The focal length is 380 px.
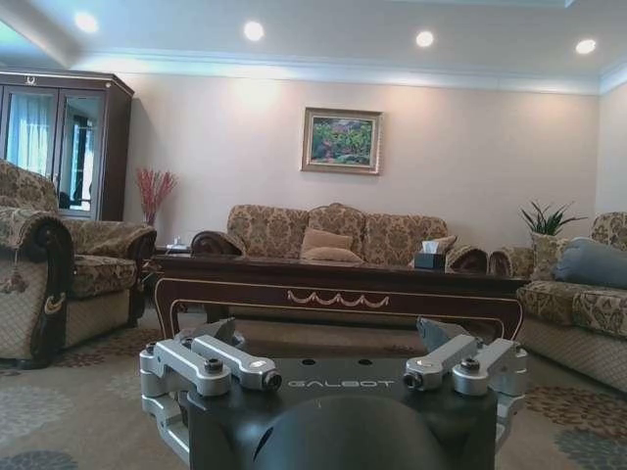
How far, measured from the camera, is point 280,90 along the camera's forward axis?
3.977 meters

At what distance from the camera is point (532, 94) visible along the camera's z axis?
155.14 inches

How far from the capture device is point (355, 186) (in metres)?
3.932

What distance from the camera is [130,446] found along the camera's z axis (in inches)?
42.35

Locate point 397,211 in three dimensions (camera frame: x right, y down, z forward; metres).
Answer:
(0.904, -0.266, 3.912)

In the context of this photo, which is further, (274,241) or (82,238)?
(274,241)

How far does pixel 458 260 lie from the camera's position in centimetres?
293.5

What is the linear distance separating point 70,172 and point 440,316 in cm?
360.0

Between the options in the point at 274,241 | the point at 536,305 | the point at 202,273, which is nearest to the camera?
the point at 202,273

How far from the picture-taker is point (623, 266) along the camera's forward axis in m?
2.091

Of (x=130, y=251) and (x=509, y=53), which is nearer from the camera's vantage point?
(x=130, y=251)

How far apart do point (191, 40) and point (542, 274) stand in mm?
3684

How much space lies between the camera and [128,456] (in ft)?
3.362

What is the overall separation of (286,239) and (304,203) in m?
0.540

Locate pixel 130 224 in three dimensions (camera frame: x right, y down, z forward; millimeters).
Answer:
(-1132, -85, 2440)

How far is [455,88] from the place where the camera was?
394.9 cm

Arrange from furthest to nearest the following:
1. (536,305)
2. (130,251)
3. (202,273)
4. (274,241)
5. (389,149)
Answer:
1. (389,149)
2. (274,241)
3. (130,251)
4. (536,305)
5. (202,273)

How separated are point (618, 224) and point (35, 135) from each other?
4.881m

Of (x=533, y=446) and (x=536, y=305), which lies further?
(x=536, y=305)

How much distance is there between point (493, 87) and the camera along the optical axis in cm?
394.4

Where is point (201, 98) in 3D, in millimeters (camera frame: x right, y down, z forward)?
(-1116, -1459, 3988)

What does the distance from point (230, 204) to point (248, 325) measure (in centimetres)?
158.2

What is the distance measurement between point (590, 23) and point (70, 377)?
4.327 metres
